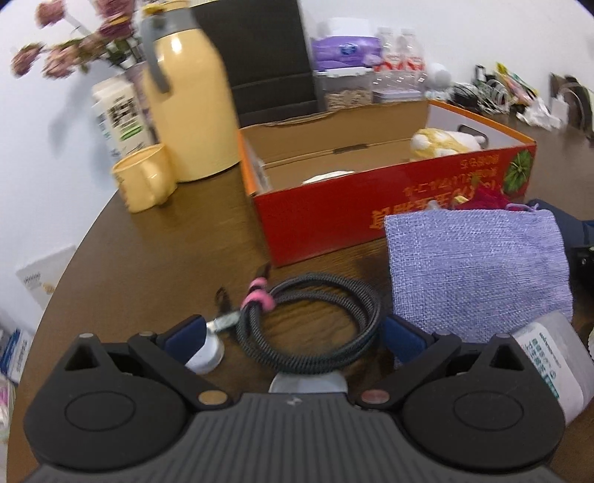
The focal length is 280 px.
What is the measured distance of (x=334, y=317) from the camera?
0.184m

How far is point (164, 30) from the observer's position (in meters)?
0.283

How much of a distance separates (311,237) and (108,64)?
670 millimetres

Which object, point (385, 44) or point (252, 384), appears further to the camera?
point (385, 44)

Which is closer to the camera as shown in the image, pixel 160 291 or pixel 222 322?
pixel 222 322

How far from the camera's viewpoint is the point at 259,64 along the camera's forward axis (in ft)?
1.479

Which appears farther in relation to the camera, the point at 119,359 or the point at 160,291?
the point at 160,291

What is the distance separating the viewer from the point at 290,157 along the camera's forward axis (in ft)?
1.315

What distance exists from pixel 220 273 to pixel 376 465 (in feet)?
0.719

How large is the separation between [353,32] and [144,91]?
0.429m

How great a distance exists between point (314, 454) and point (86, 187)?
84.4cm

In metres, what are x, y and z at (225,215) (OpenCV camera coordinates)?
(-0.082, -0.039, 0.318)

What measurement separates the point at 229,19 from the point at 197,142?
0.275m

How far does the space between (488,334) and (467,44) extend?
871 millimetres

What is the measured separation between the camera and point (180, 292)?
229 millimetres

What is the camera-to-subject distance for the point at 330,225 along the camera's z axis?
0.700ft

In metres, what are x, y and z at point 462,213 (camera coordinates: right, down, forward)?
(0.105, -0.022, 0.151)

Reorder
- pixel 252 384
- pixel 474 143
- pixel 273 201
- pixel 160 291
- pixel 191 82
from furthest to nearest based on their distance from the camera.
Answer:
pixel 191 82 → pixel 474 143 → pixel 160 291 → pixel 273 201 → pixel 252 384

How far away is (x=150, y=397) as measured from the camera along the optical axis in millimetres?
54

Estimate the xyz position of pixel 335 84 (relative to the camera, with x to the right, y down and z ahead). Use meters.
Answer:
(0.080, -0.326, 0.479)

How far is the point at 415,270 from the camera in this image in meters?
0.147

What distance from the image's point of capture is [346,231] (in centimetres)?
22.1

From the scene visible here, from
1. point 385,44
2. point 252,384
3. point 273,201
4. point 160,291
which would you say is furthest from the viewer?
point 385,44
